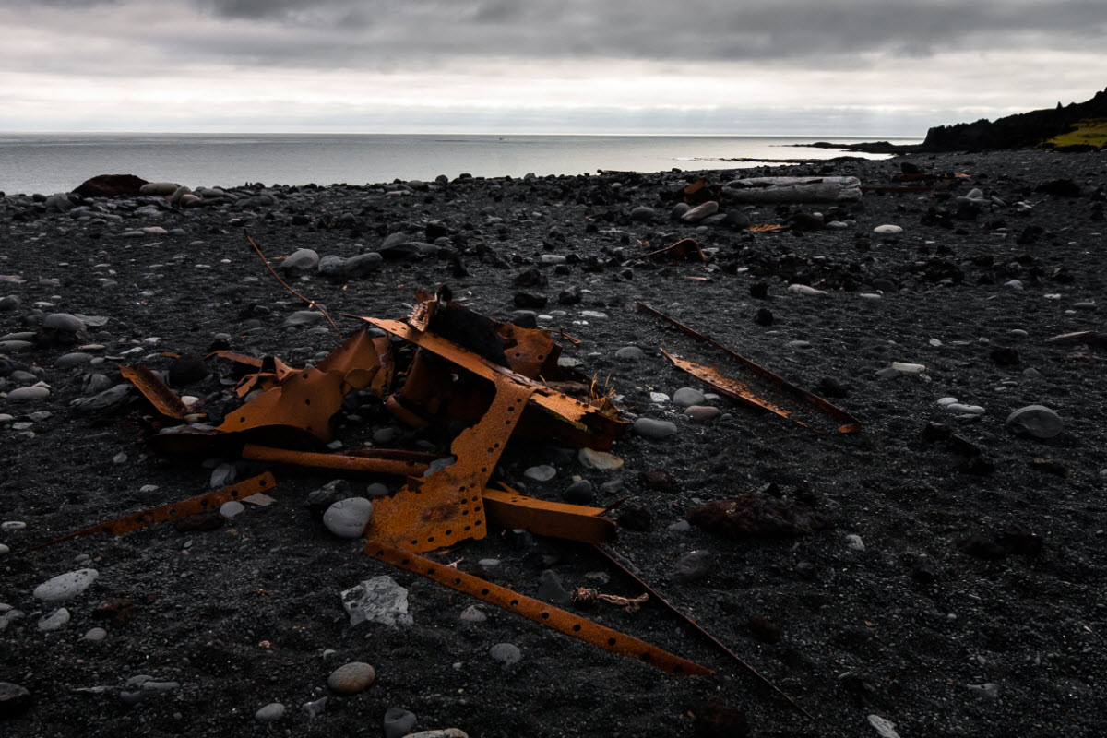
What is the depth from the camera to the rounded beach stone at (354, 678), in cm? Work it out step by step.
Edges: (328, 684), (375, 672)
Real span parallel to the image plane: about 12.1 cm
Span in the image = sqrt((375 - 328)^2 + (684 - 672)^2) = 49 px
Focal length: about 650 px
Distance = focal length * real span / span in the image = 650 * 12.1 / 49 = 160.5 cm
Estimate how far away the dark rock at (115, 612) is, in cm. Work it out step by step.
Edges: (92, 612), (134, 612)
Real span parallel to the image plane: about 11.6 cm
Span in the image = 134 - 92 = 42 px
Distance = focal length * real span / span in the image = 650 * 11.6 / 42 = 179.5 cm
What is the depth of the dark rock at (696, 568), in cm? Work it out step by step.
Edges: (672, 572), (715, 561)
Real span parallel to the image plane: about 14.4 cm
Span in the image = sqrt((715 - 672)^2 + (572 - 561)^2) = 44 px
Distance = focal length * real span / span in the image = 650 * 14.4 / 44 = 212.7 cm
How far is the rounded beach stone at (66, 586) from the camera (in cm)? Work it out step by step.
Edges: (34, 596), (98, 575)
Real span parallel to the image plane: about 20.2 cm
Span in the image = sqrt((98 - 34)^2 + (596 - 575)^2) = 67 px
Distance = focal length * real span / span in the image = 650 * 20.2 / 67 = 196.0 cm
